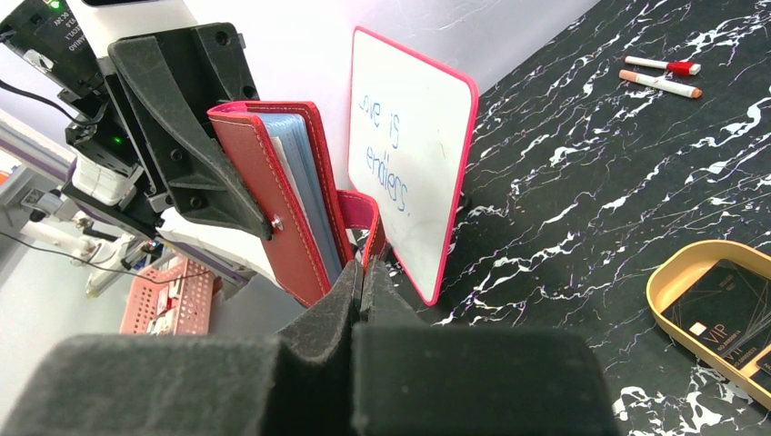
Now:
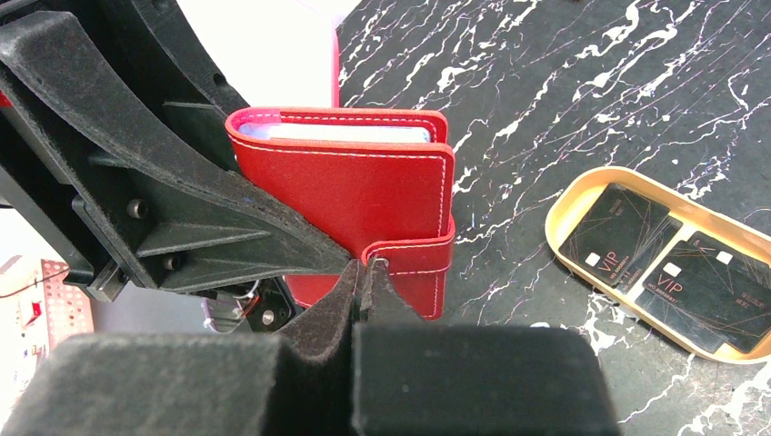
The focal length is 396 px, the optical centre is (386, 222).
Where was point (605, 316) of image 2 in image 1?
[711, 392]
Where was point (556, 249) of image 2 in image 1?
[657, 313]
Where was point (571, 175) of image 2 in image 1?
[678, 248]
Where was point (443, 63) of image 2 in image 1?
[557, 143]
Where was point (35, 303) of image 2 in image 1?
[170, 298]
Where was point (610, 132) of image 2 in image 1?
[724, 214]
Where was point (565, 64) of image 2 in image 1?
[679, 151]
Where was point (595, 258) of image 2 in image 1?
[701, 328]
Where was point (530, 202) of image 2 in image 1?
[632, 269]
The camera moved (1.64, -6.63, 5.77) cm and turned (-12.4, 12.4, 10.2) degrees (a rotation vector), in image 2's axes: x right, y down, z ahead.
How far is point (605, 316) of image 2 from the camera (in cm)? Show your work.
In image 1: (711, 392)
Lens distortion: small
With the camera's turn undone = (711, 392) rotated by (12.4, -12.4, -10.2) degrees = (590, 241)
Parallax in y = 241 − 316 = -75 px
Pixels from centre = 241 − 222 = 19 px
Depth = (focal length × move down − pixels from centre × move ahead) / parallax = (396 × (-6.63) − 19 × 5.77) / (-75) = (-2625.48 − 109.63) / (-75) = -2735.11 / (-75) = 36.5 cm
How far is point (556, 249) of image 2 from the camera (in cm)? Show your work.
In image 1: (657, 313)
Lens distortion: small
With the camera's turn undone = (657, 313) rotated by (12.4, -12.4, -10.2) degrees = (546, 185)
Parallax in y = 185 − 249 = -64 px
Pixels from centre = 185 − 222 = -37 px
Depth = (focal length × move down − pixels from centre × move ahead) / parallax = (396 × (-6.63) − (-37) × 5.77) / (-64) = (-2625.48 − (-213.49)) / (-64) = -2411.99 / (-64) = 37.7 cm
